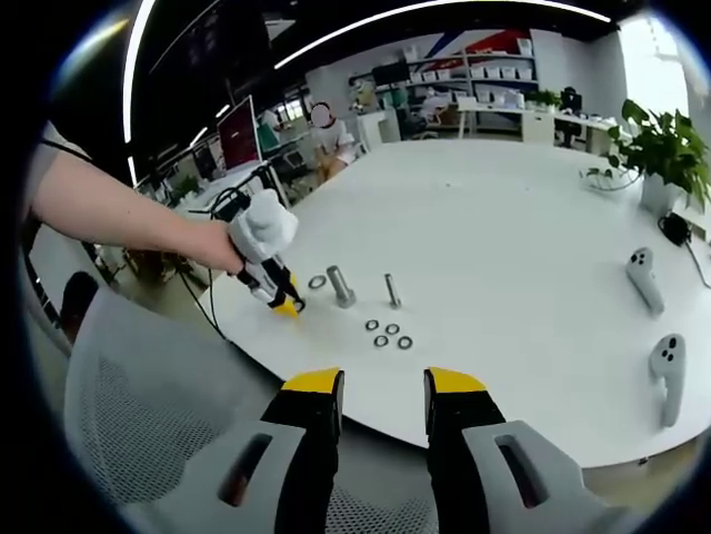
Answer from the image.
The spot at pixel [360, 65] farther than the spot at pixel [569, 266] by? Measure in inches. 141.1 inches
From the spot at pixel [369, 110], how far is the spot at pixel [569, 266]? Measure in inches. 204.6 inches
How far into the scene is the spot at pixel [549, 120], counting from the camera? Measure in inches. 70.1 inches
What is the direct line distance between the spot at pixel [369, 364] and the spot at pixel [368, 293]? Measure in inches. 4.9 inches
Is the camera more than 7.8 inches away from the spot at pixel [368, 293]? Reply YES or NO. YES
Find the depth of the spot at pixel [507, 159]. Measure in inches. 27.1 inches
